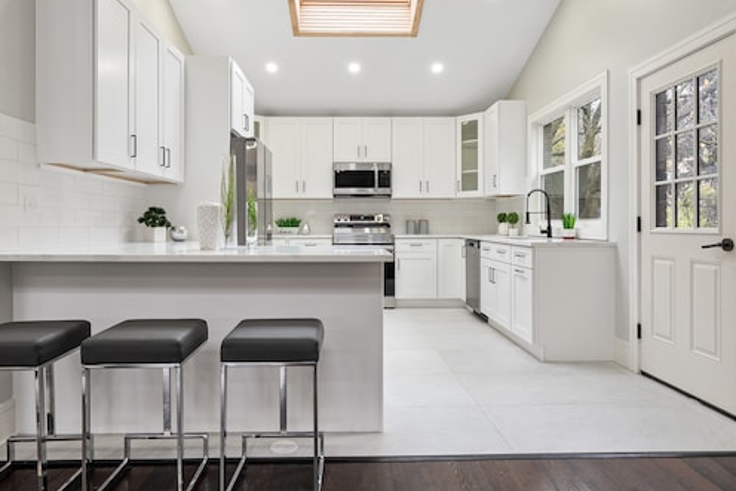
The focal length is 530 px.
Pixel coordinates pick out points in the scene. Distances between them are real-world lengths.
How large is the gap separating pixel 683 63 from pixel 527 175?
2647 mm

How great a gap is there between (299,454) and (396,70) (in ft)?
14.7

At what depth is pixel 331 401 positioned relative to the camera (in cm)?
255

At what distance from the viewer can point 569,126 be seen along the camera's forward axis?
4.84 metres

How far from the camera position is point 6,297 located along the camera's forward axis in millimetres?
2418

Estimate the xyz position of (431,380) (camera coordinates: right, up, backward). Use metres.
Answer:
(0.40, -0.87, -3.46)

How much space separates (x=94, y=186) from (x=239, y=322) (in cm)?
171

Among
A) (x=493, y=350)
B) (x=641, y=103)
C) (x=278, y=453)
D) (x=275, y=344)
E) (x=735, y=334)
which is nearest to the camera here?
(x=275, y=344)

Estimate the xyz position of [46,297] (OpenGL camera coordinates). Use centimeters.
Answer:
(-152, -24, -246)

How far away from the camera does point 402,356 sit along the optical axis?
4.08m

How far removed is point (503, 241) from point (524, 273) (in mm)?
581

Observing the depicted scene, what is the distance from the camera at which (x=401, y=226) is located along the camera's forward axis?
6796 millimetres

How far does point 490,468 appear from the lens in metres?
2.23

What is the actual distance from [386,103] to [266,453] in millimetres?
4858

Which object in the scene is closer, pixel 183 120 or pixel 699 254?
pixel 699 254

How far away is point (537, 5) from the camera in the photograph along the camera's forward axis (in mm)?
4833

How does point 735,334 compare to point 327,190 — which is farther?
point 327,190

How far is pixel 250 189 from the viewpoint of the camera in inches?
139

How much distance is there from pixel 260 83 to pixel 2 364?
468 centimetres

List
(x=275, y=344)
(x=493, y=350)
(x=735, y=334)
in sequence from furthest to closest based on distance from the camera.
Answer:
(x=493, y=350) > (x=735, y=334) > (x=275, y=344)

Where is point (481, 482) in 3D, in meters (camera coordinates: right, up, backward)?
(0.44, -0.92, -2.10)

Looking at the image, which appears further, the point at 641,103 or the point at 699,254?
the point at 641,103

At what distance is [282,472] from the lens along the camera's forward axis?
2.20m
